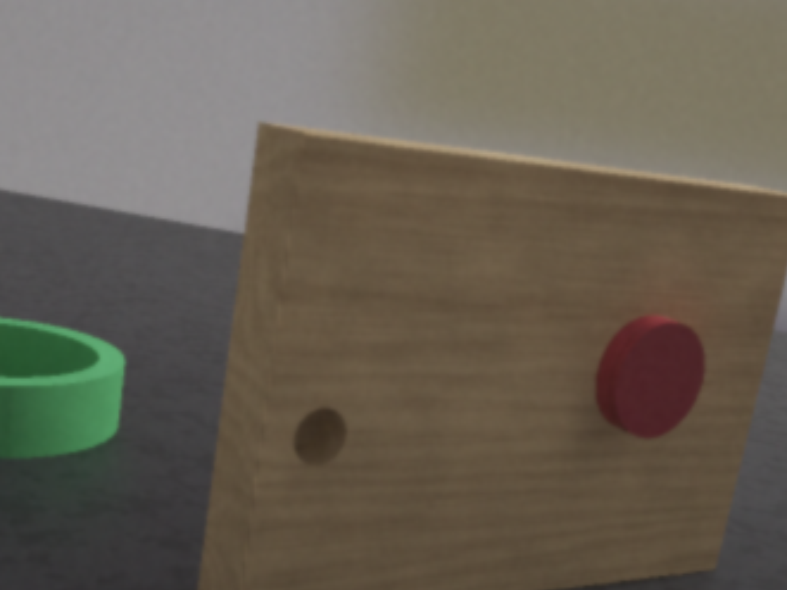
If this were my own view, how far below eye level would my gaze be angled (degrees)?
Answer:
9°
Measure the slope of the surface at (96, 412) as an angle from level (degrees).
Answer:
90°
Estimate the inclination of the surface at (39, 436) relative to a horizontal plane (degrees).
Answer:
90°
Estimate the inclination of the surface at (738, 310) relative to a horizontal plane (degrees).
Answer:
90°
